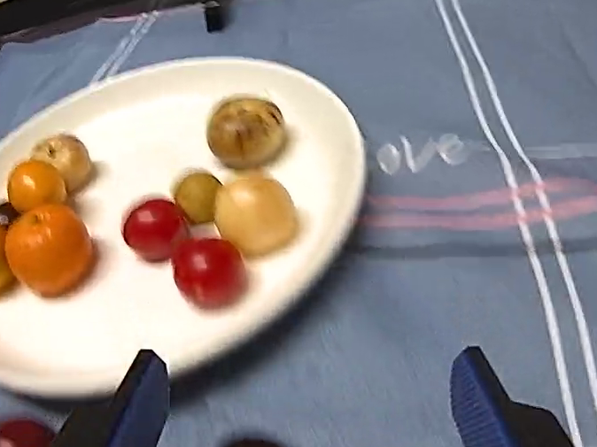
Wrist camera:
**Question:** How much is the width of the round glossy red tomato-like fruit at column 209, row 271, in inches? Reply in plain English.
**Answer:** I'd say 1.3 in.

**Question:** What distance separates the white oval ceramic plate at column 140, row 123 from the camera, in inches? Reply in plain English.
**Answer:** Maybe 14.1 in.

